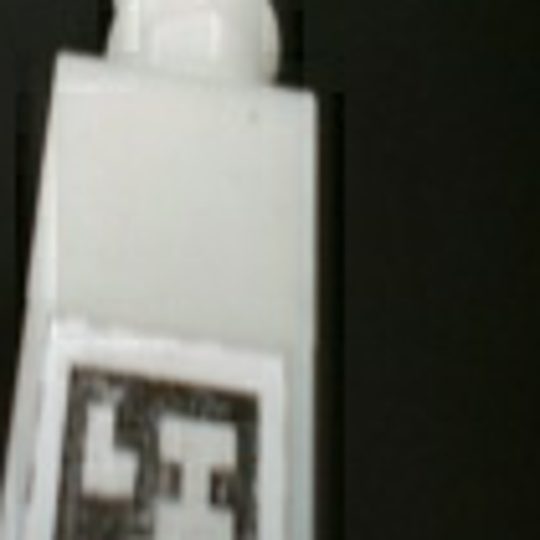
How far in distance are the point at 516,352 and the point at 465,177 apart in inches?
0.69

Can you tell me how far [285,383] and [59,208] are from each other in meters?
0.026

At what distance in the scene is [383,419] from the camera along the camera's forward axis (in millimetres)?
116

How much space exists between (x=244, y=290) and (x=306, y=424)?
10 millimetres

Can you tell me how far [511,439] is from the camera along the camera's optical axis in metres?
0.118

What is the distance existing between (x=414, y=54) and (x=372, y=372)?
35mm

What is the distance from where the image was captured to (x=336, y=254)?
0.123 metres

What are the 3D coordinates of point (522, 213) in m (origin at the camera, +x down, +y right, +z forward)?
(-0.005, 0.038, 0.129)

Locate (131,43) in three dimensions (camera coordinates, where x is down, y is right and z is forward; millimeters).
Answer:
(-16, -18, 103)

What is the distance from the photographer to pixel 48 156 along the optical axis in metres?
0.088

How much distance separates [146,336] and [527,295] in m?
0.066

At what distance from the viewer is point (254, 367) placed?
0.083 metres

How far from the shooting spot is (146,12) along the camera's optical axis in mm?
103

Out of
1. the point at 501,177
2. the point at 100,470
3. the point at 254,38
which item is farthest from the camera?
the point at 501,177

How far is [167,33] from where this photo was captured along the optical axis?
0.330 feet

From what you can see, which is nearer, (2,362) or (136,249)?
(136,249)

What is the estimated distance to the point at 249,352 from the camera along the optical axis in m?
0.084

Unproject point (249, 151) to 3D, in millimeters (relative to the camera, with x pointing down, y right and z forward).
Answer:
(-7, -2, 91)

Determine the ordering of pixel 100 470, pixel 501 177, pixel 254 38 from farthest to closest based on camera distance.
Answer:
pixel 501 177 > pixel 254 38 > pixel 100 470

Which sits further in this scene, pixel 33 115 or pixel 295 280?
pixel 33 115

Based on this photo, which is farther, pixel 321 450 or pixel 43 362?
pixel 321 450

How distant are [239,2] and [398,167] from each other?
0.118 feet

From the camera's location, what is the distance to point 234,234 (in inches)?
3.45
